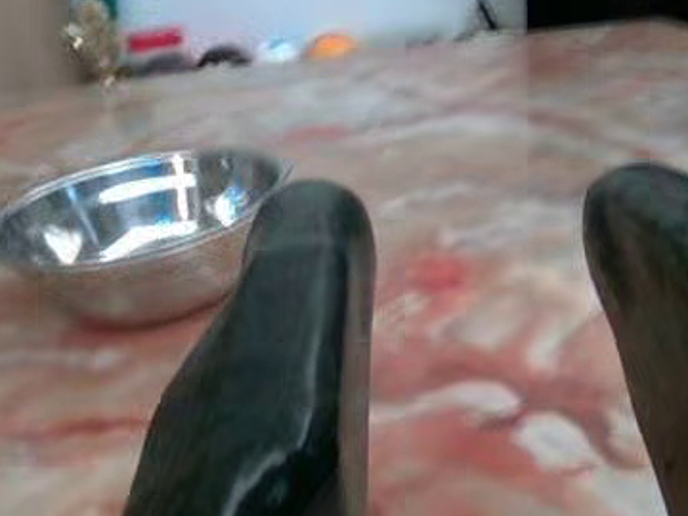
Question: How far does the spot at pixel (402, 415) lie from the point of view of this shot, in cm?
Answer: 25.3 centimetres

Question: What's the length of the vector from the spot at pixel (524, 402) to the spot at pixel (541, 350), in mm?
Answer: 34 millimetres

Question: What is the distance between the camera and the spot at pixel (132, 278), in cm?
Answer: 32.6 centimetres

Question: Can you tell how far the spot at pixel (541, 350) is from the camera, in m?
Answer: 0.278 metres

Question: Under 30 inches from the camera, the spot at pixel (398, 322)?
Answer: yes

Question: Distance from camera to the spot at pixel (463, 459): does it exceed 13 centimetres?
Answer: yes

